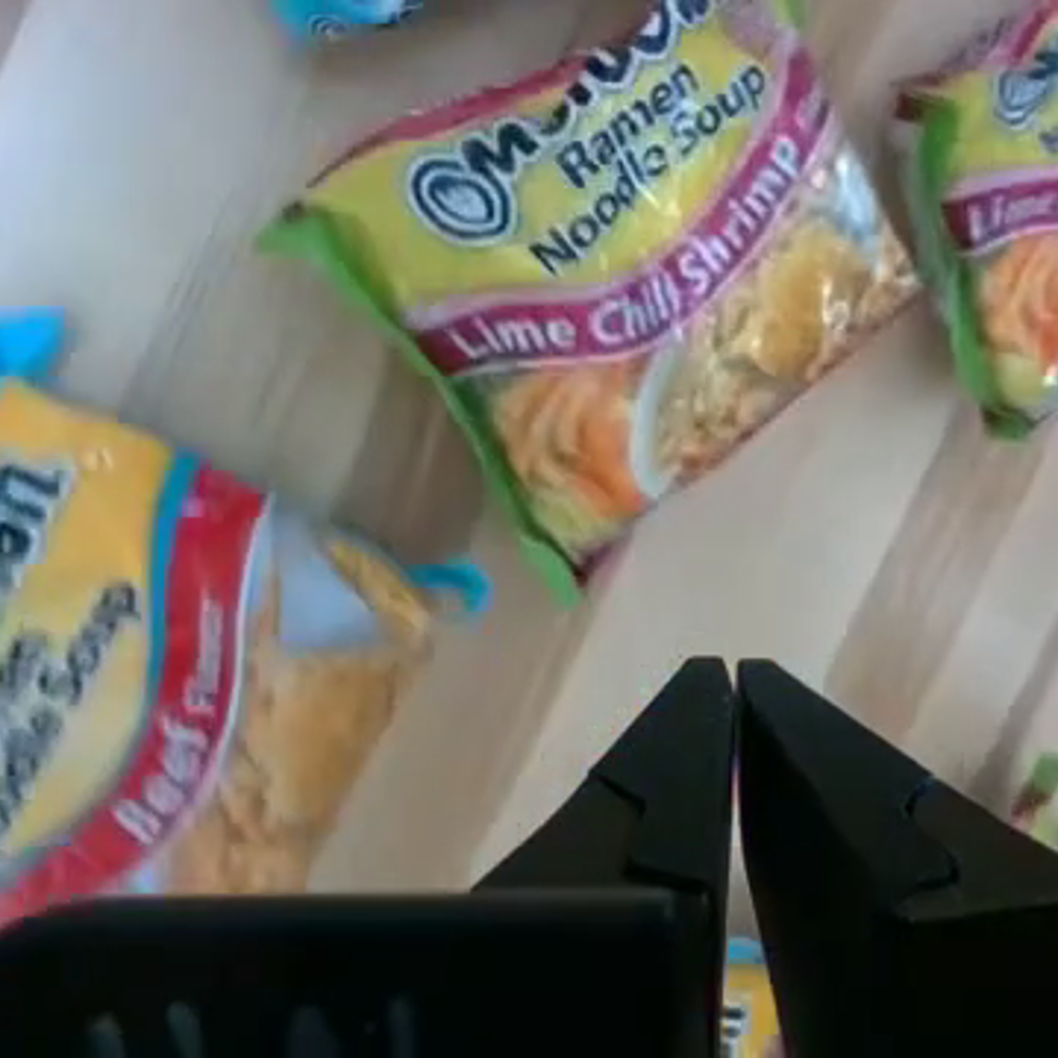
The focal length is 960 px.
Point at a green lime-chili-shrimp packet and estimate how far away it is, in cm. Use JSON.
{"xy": [609, 265], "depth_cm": 19.7}
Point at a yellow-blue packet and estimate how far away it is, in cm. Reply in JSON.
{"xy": [19, 706], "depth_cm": 18.2}
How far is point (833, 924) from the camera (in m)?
0.070
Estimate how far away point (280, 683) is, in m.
0.200
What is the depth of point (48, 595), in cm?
17.9
